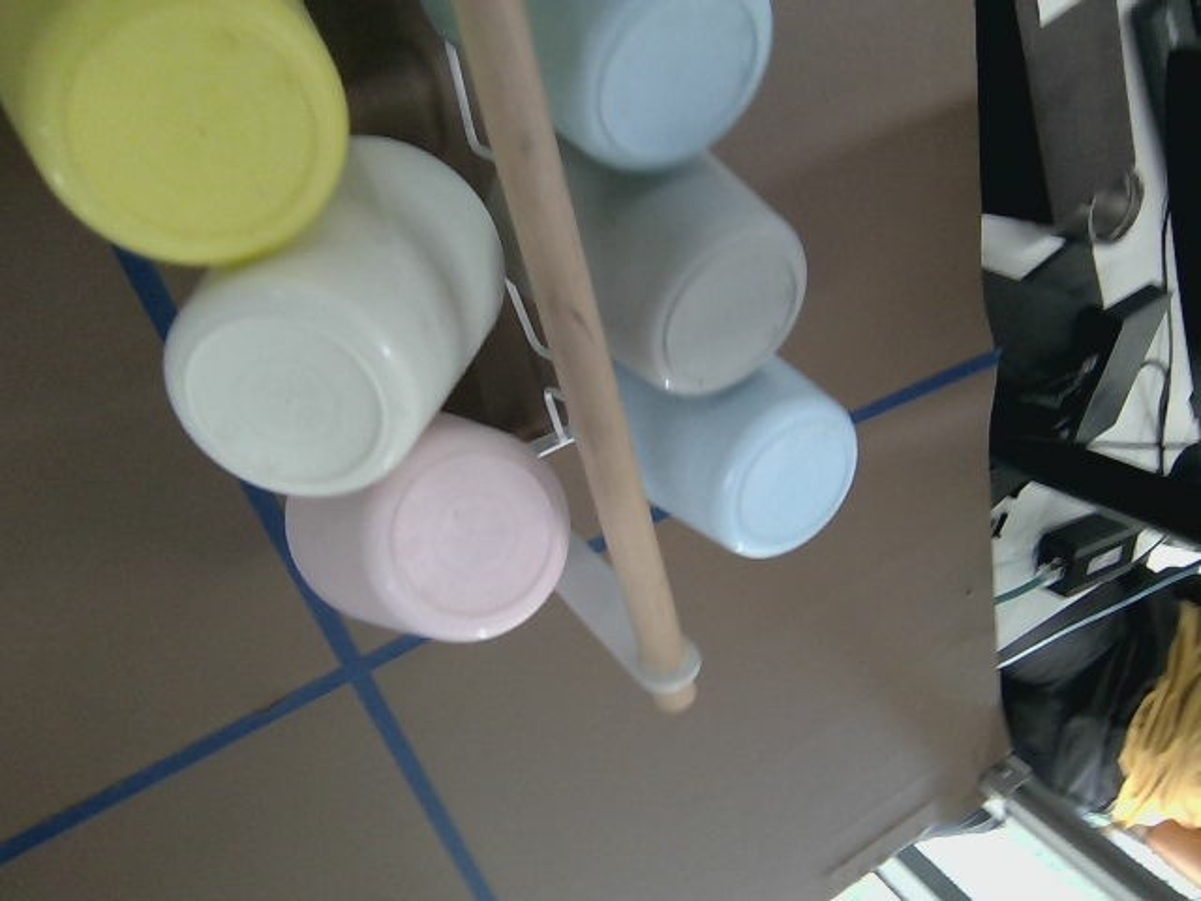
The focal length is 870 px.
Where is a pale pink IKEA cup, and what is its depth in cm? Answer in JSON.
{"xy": [447, 552], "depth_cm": 22.2}
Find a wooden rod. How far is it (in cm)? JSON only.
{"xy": [481, 32], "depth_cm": 16.6}
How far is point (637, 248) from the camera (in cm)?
22.4
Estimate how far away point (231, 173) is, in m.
0.172
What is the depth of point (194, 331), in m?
0.189
